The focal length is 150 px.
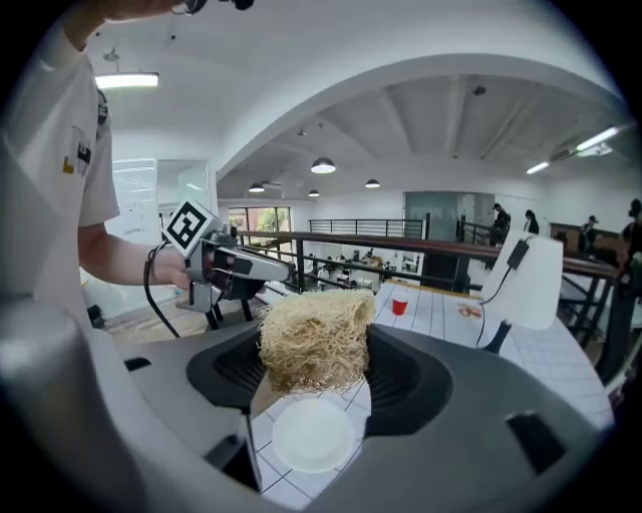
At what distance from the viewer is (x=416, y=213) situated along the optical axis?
526.8 centimetres

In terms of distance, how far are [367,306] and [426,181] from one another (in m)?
6.558

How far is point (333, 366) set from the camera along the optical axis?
7.1 centimetres

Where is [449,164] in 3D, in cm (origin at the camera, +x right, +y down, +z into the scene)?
(458.2, -305.6, 385.1)

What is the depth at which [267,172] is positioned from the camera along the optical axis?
5.136 metres

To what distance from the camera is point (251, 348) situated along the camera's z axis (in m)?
0.068

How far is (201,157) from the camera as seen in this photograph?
80.63 inches

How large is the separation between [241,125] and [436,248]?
270.9 cm

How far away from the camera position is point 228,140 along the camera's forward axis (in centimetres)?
197.5

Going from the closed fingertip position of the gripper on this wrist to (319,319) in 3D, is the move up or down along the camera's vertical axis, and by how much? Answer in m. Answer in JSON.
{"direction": "up", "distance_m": 0.020}

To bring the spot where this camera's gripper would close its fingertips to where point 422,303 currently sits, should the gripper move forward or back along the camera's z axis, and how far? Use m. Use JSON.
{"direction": "forward", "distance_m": 0.483}

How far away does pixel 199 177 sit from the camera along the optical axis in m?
2.208

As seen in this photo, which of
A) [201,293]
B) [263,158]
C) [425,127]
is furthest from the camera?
[263,158]

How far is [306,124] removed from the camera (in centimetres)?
303.5

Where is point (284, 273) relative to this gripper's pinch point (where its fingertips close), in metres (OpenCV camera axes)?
(-0.042, -0.023, 0.106)

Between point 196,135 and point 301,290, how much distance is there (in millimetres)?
3158

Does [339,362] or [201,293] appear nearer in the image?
[339,362]

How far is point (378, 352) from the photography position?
0.068 meters

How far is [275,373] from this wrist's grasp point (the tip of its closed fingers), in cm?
4.2

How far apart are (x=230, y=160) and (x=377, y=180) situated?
5.343 m

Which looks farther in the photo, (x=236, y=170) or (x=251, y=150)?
(x=236, y=170)

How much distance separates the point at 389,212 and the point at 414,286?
18.844 feet

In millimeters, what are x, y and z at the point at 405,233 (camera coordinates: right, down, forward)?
(3501, -739, 5567)

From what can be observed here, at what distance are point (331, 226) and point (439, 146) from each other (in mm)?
5551

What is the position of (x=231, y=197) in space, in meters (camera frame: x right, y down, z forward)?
(-3.073, -1.928, 4.770)

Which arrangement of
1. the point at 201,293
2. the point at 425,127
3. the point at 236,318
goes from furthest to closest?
the point at 425,127
the point at 236,318
the point at 201,293

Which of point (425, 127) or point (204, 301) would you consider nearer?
point (204, 301)
